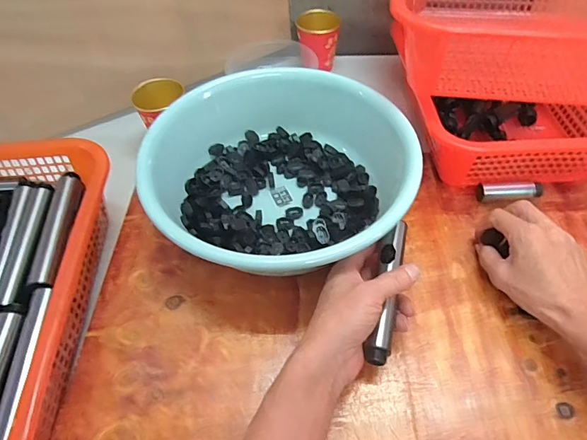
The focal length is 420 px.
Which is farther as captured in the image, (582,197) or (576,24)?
(576,24)

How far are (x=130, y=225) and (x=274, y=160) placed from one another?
0.668ft

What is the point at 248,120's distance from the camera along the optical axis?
58.0 centimetres

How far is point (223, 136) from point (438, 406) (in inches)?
16.31

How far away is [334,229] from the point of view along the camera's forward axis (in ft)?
1.544

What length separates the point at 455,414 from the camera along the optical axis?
1.239 feet

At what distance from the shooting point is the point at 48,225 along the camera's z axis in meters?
0.448

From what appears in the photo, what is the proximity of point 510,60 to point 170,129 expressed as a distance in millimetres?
394

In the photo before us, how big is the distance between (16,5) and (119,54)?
0.402 feet

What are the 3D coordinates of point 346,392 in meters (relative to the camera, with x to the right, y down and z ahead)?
(0.050, 0.164, 0.395)

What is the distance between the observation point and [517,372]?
39.8 centimetres

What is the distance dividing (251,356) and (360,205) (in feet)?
0.712

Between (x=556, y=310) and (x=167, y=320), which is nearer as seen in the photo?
(x=556, y=310)

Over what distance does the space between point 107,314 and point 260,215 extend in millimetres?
201

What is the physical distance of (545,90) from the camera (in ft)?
1.535

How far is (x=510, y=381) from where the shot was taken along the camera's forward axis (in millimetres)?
393

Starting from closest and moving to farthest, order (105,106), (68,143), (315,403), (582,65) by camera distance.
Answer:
(315,403) → (582,65) → (68,143) → (105,106)

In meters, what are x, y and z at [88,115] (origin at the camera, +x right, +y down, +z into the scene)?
(-0.305, -0.155, 0.619)

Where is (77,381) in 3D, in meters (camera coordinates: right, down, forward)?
(-0.212, 0.159, 0.407)

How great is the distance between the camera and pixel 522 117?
0.606 meters

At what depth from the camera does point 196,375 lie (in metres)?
0.404

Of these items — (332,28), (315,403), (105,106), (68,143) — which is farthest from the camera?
(332,28)

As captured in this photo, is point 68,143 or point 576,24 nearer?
point 68,143
